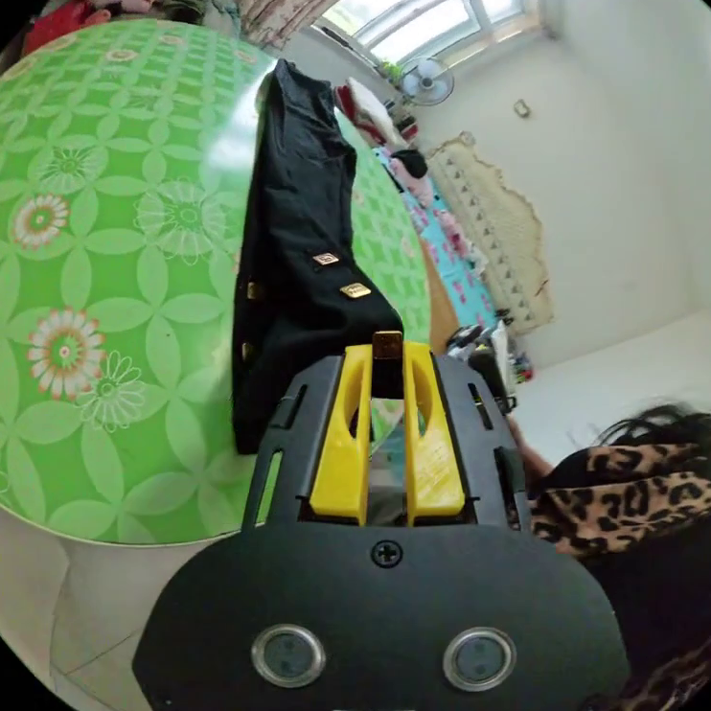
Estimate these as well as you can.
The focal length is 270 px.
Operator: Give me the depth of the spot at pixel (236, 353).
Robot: 260 mm
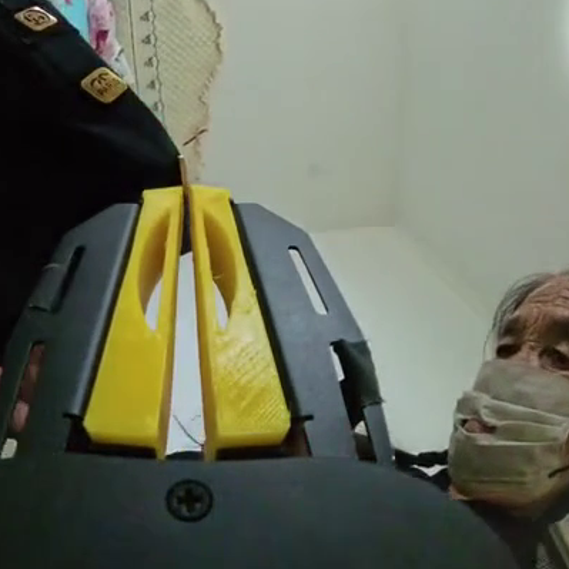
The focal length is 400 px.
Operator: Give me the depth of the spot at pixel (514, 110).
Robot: 1990 mm
